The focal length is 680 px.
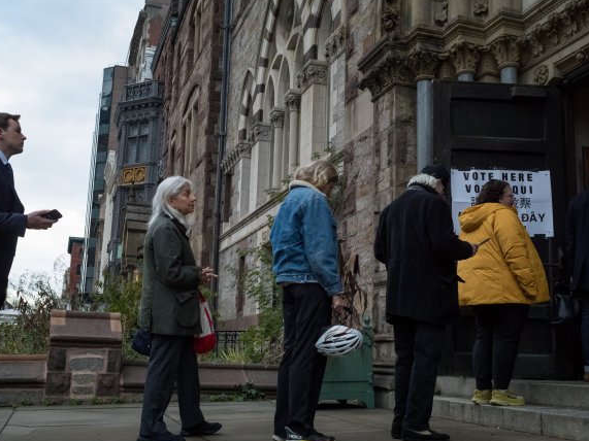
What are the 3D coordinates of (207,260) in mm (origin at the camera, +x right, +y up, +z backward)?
(-2510, -1149, -19718)

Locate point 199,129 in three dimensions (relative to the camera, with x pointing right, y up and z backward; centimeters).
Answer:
(-304, 292, -2184)

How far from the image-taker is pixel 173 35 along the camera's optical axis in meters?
30.0

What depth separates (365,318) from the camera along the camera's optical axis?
23.7 feet

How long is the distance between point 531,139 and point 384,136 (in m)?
1.67

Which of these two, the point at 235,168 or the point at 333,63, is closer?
the point at 333,63

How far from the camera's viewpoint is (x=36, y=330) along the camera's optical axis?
9.16 metres

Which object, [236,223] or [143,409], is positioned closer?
[143,409]

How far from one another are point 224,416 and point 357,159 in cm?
415

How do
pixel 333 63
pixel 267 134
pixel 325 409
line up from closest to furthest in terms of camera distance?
pixel 325 409 < pixel 333 63 < pixel 267 134

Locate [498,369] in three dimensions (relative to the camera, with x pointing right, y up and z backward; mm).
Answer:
(1561, -1140, -5261)

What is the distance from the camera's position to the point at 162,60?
37.9 m

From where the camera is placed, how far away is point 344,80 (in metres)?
10.9

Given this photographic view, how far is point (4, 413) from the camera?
21.0ft

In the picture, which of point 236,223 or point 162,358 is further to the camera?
point 236,223

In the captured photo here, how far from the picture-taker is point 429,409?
4497 millimetres

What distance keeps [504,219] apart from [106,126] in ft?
232

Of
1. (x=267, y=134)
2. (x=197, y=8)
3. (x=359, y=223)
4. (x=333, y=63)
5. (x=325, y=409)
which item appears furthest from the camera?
(x=197, y=8)

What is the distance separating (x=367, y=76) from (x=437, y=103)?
1323 millimetres

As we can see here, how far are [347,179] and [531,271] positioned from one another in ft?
14.3

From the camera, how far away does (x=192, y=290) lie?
15.0ft

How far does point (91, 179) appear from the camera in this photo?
250ft

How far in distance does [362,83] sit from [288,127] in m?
6.64
